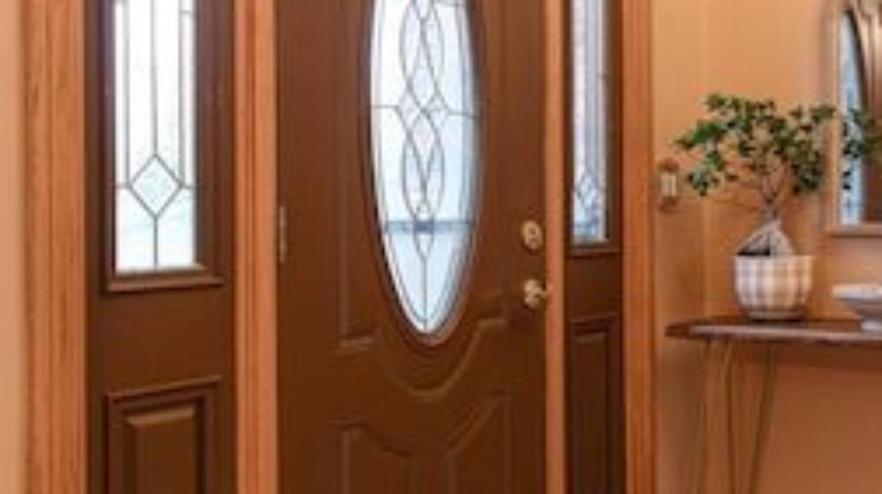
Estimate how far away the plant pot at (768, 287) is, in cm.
372.7
